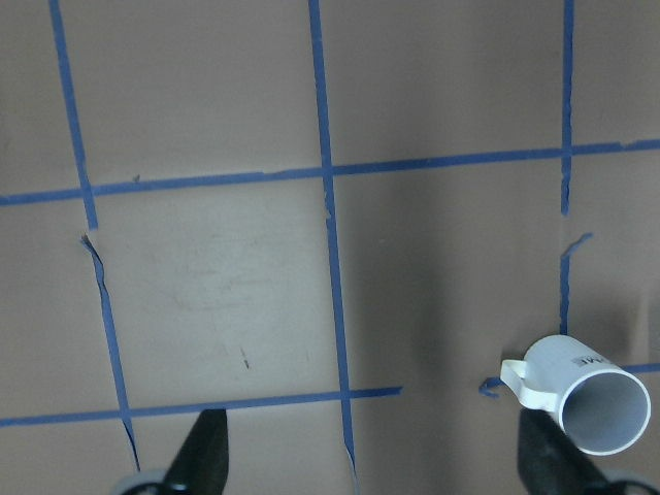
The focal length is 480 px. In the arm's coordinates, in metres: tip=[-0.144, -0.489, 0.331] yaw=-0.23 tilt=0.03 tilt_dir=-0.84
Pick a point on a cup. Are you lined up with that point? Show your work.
Cup: pixel (596, 401)
Going straight down, the gripper lands at: (338, 262)
Offset right in the image ≈ 0.254 m
Offset up in the image ≈ -0.142 m
Image right, in the arm's axes = (cos(yaw), sin(yaw)) = (cos(-0.23), sin(-0.23)) = (0.974, -0.228)
Image up, in the arm's axes = (-sin(yaw), cos(yaw)) = (0.228, 0.974)
Move = offset right × image right + offset up × image up = 0.254 × (0.974, -0.228) + (-0.142) × (0.228, 0.974) = (0.215, -0.196) m
Goal = tip + move = (-0.144, -0.489) + (0.215, -0.196) = (0.071, -0.685) m
Distance to move = √(0.215² + (-0.196)²) = 0.291 m
Lined up (within 0.02 m)? 0.291 ≥ 0.02, so no
